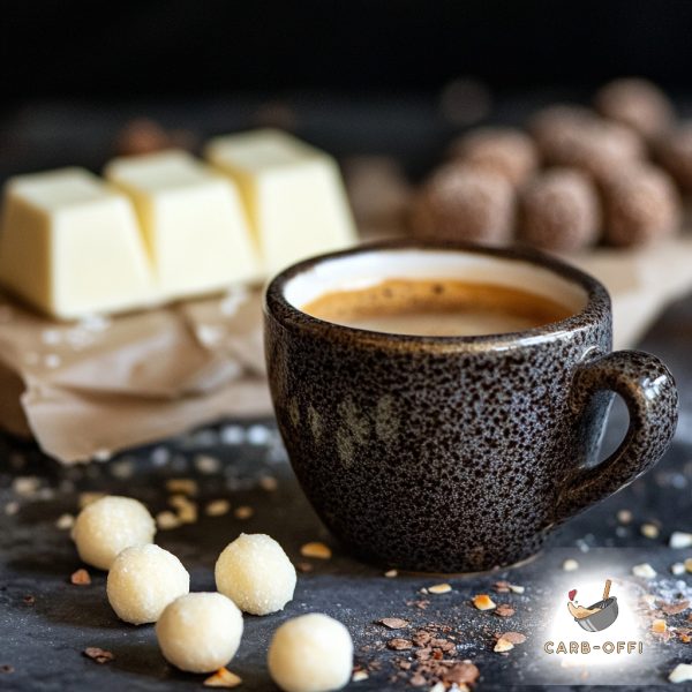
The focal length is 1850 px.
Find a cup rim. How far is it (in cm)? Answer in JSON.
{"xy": [443, 343], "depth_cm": 38.4}
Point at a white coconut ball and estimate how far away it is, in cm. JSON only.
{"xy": [200, 632], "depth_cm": 37.4}
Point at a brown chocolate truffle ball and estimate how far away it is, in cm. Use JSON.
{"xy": [585, 141], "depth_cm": 60.2}
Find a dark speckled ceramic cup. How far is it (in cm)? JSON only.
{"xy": [458, 411], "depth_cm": 38.9}
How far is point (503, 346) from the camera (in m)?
0.385
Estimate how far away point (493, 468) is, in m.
0.396
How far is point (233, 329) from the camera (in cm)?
51.0
